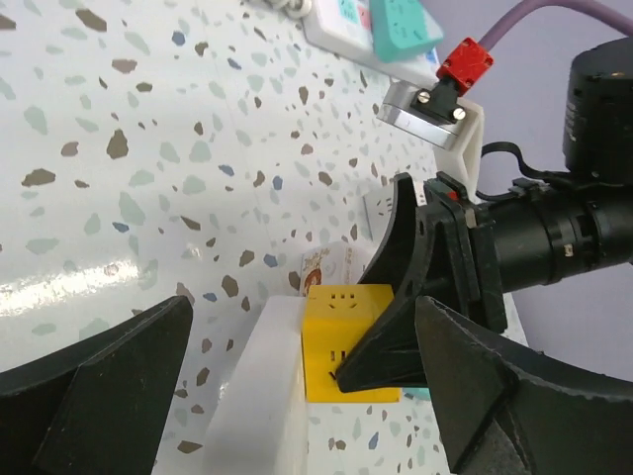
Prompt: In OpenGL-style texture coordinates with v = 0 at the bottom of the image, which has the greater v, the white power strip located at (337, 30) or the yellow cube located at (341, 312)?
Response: The white power strip.

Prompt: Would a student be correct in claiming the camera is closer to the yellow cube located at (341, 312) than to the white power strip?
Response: Yes.

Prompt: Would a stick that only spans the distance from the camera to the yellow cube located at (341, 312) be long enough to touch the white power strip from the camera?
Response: No.

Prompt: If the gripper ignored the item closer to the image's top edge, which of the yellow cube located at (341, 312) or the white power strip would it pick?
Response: The yellow cube.

